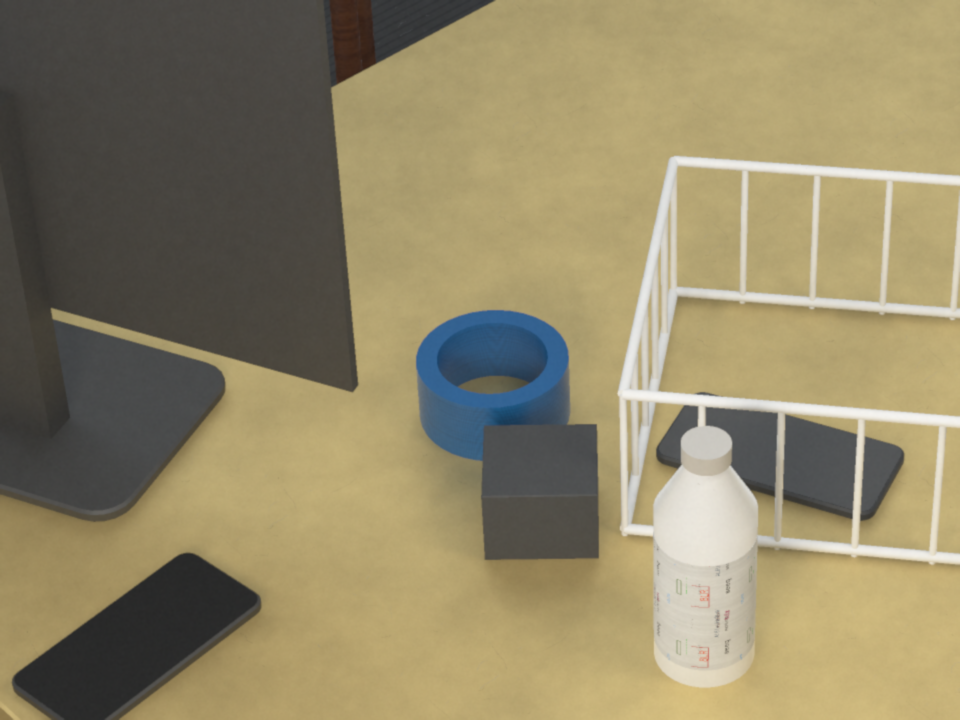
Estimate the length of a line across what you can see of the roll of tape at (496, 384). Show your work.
Physical size ≈ 10.2 cm
Endpoints: (418, 388), (569, 382)
Size in the image = √((569 − 418)² + (388 − 382)²) = 151 px
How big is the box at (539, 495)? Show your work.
Physical size ≈ 8.8 cm
Endpoints: (539, 425), (540, 558)
Size in the image = √((540 − 539)² + (558 − 425)²) = 133 px
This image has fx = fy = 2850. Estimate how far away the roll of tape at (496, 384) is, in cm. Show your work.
Depth = focal length × physical size ÷ size in the image = 2850 × 10.2 ÷ 151 = 192.5 cm
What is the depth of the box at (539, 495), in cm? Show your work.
Depth = focal length × physical size ÷ size in the image = 2850 × 8.8 ÷ 133 = 188.6 cm
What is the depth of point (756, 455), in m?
1.913
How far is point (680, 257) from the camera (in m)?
2.097
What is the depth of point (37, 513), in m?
1.912
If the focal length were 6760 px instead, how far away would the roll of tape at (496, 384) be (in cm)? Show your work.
Depth = focal length × physical size ÷ size in the image = 6760 × 10.2 ÷ 151 = 456.6 cm
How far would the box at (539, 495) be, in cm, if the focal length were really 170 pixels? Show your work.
Depth = focal length × physical size ÷ size in the image = 170 × 8.8 ÷ 133 = 11.2 cm
